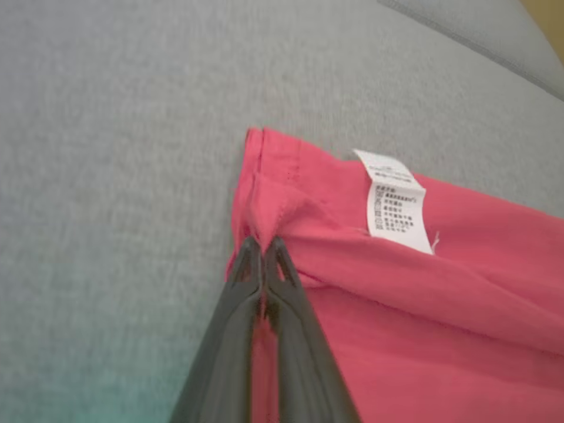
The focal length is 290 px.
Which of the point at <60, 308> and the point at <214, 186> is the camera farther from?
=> the point at <214, 186>
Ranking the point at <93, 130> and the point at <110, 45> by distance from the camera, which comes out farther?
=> the point at <110, 45>
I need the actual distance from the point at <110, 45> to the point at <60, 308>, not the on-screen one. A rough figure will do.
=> 12 centimeters
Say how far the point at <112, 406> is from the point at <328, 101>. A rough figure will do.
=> 17 centimeters
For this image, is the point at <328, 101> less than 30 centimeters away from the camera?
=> yes
